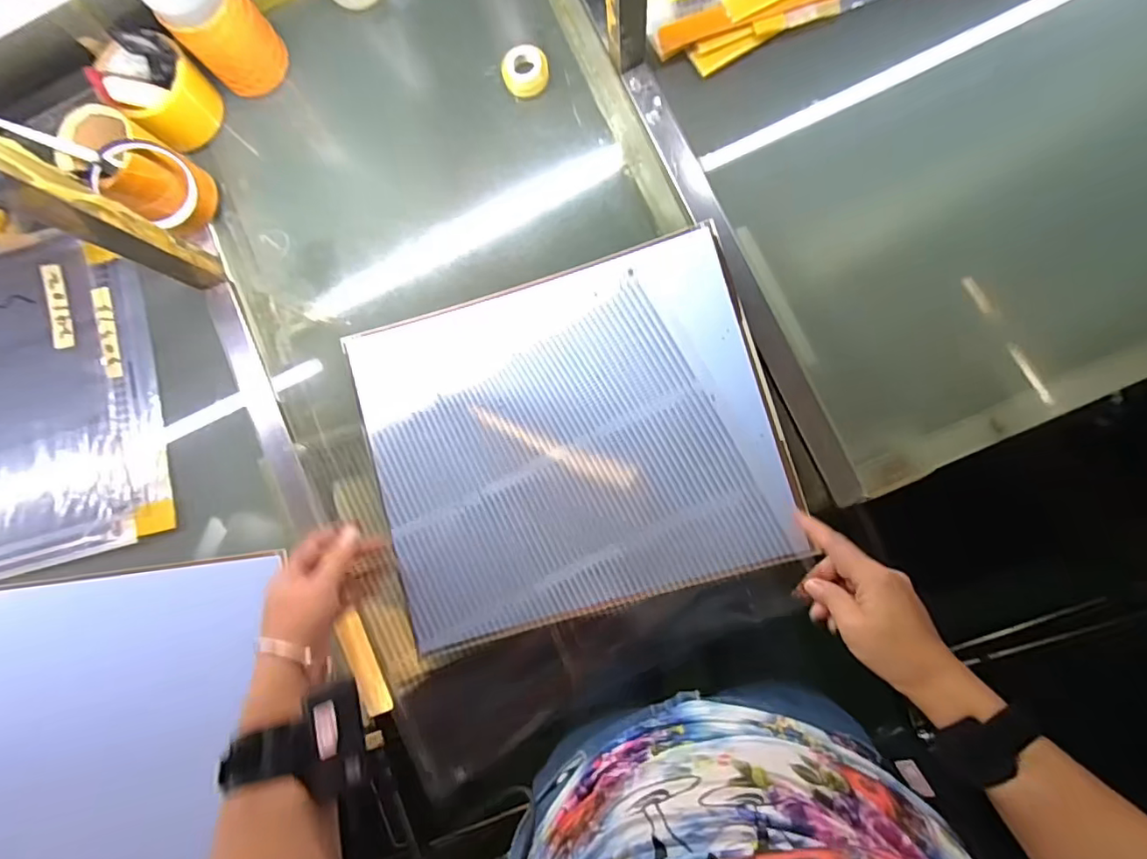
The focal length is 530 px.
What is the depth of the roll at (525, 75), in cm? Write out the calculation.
Opposite edges: (525, 44), (525, 100)
Actual size ≈ 6.0 cm
Apparent size = 100 - 44 = 56 px
Distance from the camera = focal length × actual size / apparent size = 530 × 6.0 / 56 = 56.8 cm
